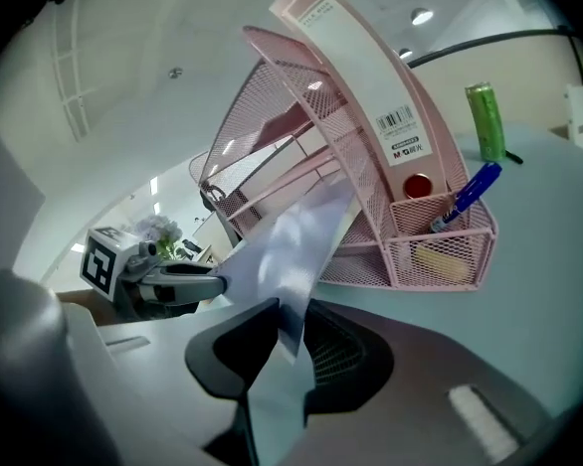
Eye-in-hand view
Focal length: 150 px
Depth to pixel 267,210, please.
The depth is 91.2 cm.

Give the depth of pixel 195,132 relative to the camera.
It's about 219.6 cm away.

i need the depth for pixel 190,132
Depth: 212.7 cm.

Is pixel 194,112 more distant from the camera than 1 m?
yes

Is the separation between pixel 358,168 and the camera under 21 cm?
yes

